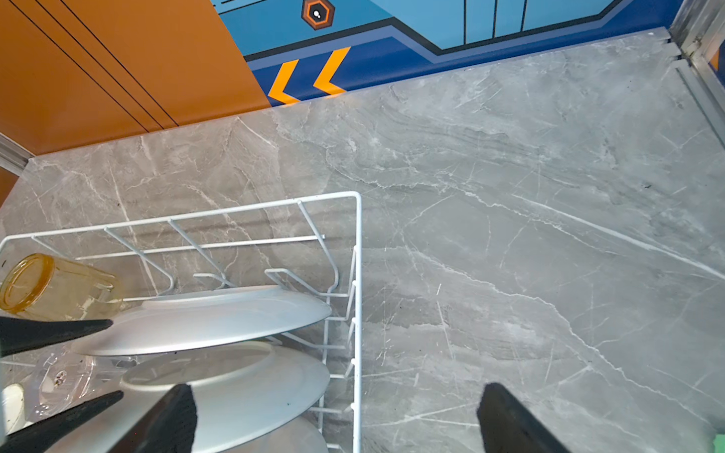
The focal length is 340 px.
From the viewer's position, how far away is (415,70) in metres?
0.508

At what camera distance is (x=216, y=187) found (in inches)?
19.45

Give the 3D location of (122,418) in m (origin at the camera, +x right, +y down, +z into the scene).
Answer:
(-0.140, 0.105, 0.193)

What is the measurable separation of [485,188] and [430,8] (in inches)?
9.32

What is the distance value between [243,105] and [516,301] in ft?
1.669

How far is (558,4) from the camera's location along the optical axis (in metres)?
0.426

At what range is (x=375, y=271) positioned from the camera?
1.224ft

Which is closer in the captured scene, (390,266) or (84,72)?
(390,266)

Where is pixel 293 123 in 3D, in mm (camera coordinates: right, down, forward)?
(-109, -152, 512)

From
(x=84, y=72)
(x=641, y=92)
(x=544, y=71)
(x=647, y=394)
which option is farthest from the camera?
(x=84, y=72)

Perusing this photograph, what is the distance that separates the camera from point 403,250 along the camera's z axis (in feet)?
1.236

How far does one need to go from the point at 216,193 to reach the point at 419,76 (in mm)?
352

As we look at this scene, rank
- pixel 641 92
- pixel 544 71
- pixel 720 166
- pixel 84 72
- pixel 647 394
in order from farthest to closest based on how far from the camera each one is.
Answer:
1. pixel 84 72
2. pixel 544 71
3. pixel 641 92
4. pixel 720 166
5. pixel 647 394

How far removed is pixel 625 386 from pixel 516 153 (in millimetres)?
229

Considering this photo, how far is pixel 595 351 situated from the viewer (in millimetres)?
297

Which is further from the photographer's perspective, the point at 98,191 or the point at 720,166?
the point at 98,191

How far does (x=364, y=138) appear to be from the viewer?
0.463m

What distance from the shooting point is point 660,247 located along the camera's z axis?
32.0 centimetres

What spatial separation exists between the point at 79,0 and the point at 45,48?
0.416 feet

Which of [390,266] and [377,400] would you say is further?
[390,266]

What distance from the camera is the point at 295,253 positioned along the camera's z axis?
0.410m

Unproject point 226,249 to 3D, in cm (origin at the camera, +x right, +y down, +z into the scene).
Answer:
(-18.1, 2.8, 43.8)

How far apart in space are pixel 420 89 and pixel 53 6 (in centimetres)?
52.4
